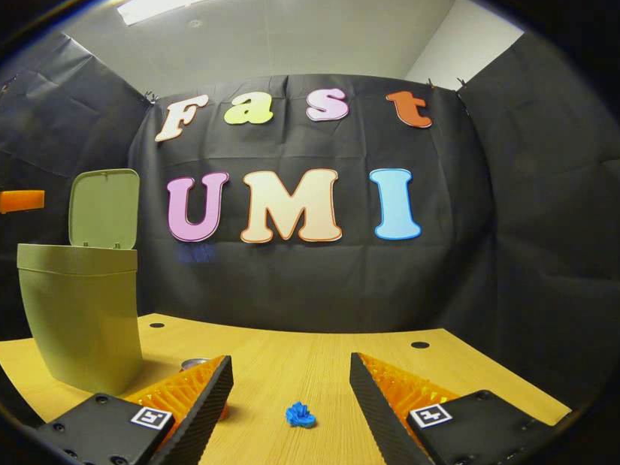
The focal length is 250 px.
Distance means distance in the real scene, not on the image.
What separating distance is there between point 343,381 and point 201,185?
2.984ft

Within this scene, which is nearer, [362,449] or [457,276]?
[362,449]

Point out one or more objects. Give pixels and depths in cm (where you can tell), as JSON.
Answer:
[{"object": "pale green garbage bin", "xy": [80, 315], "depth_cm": 21.0}, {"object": "small blue crumpled paper", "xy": [300, 415], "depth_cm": 25.8}, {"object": "pop can", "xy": [192, 363]}]

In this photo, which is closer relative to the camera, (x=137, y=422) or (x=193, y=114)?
(x=137, y=422)

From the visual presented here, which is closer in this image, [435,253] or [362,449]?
[362,449]

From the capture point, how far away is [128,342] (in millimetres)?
306

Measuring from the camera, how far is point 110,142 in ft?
2.970

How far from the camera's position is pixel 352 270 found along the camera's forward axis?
0.774 m

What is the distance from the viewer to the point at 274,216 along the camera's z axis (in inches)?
32.95

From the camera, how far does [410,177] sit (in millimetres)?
851

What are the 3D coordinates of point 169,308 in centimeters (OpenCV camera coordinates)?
(-55.3, 32.2, 81.8)

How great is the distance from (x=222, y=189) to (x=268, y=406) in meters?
0.822

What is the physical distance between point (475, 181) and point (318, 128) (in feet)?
2.232

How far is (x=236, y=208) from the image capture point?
2.837 ft

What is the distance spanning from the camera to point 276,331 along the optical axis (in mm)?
733

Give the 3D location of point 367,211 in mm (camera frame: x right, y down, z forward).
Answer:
(192, -84, 819)

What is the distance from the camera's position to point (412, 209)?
0.819m

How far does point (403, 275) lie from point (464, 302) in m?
0.290
